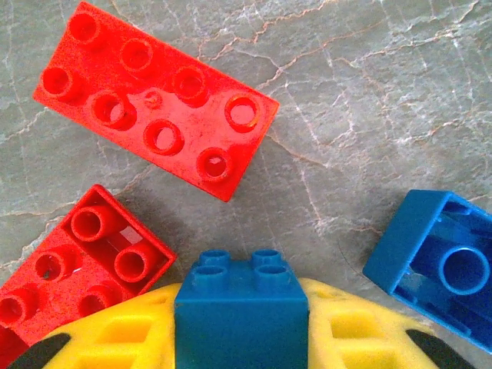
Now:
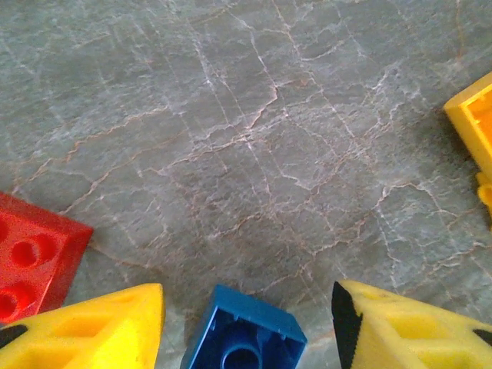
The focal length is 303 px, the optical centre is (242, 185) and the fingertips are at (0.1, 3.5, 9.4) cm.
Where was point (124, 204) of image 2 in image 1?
[310, 94]
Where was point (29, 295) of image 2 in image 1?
[236, 159]
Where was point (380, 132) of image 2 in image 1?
out of view
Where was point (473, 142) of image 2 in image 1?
out of view
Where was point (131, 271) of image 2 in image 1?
[310, 169]
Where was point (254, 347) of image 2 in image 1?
[477, 249]
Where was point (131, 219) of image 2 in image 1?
[316, 112]
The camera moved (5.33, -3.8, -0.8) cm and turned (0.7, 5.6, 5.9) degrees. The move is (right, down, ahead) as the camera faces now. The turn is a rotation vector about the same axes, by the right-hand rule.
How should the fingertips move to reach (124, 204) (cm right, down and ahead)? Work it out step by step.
Same point in image 1: (310, 94)
Lens distortion: small
With the camera's turn undone = (310, 94) rotated by (-0.7, -5.6, -5.9) degrees = (270, 95)
Parallax in x = 270 - 124 = 146 px
Pixels from centre = 270 - 242 = 28 px
Depth = (focal length * move right - pixels from centre * move ahead) / parallax = (303 * 5.33 - 28 * (-0.8)) / 146 = (1614.99 - (-22.4)) / 146 = 1637.39 / 146 = 11.2 cm
Right of the camera = (x - centre x) * depth / focal length = (124 - 242) * 11.2 / 303 = -4.4 cm
Down from the camera = (y - centre y) * depth / focal length = (204 - 185) * 11.2 / 303 = 0.7 cm
From the fingertips = (right, down, depth) - fingertips = (-4.4, 0.7, 11.2) - (0.1, 3.5, 9.4) = (-4.5, -2.8, 1.8) cm
Between the fingers? no
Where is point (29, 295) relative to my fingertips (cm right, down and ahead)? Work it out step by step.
Same point in image 1: (236, 159)
Lens distortion: small
With the camera's turn undone = (236, 159) rotated by (-0.7, -5.6, -5.9) degrees = (204, 165)
Parallax in x = 204 - 29 = 175 px
Pixels from centre = 204 - 242 = -38 px
Depth = (focal length * move right - pixels from centre * move ahead) / parallax = (303 * 5.33 - (-38) * (-0.8)) / 175 = (1614.99 - 30.4) / 175 = 1584.59 / 175 = 9.1 cm
Right of the camera = (x - centre x) * depth / focal length = (29 - 242) * 9.1 / 303 = -6.4 cm
Down from the camera = (y - centre y) * depth / focal length = (295 - 185) * 9.1 / 303 = 3.3 cm
From the fingertips = (right, down, depth) - fingertips = (-6.4, 3.3, 9.1) - (0.1, 3.5, 9.4) = (-6.5, -0.2, -0.3) cm
Between the fingers? no
